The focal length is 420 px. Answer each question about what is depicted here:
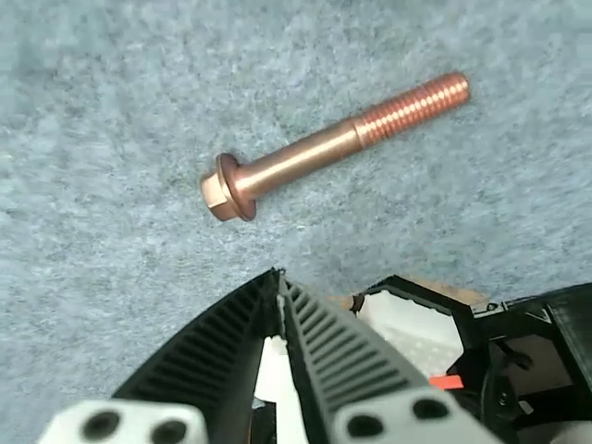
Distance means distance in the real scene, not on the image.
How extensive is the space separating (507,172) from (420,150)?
3.3cm

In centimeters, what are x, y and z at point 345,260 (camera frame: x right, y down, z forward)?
(2.0, 1.5, 16.5)

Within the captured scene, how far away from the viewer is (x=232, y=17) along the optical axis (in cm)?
9.6

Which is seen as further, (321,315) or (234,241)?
(234,241)

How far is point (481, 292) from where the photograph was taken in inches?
7.50

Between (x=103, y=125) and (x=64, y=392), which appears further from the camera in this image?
(x=64, y=392)

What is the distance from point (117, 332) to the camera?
19.7 centimetres

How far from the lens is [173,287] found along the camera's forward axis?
17.2 centimetres

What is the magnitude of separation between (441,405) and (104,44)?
0.11 metres

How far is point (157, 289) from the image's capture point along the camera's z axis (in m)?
0.17

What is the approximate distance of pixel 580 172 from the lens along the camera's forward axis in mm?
138

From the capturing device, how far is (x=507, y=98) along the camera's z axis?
0.12 metres

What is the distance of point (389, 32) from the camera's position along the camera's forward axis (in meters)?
0.10

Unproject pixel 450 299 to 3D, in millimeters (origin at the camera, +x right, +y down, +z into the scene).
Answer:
(68, 34, 182)

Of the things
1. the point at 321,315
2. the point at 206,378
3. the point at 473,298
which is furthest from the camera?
the point at 473,298

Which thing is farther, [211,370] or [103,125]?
[103,125]

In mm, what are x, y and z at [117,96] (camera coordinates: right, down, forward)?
(-46, -32, 108)

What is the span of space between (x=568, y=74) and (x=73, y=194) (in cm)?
14.8

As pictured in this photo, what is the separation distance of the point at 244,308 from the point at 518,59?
0.318 ft

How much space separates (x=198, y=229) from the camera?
0.15m

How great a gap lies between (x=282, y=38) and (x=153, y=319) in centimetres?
14.1

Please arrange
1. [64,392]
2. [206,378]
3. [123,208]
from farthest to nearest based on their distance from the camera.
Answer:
[64,392], [123,208], [206,378]

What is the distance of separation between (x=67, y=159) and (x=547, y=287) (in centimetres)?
19.8
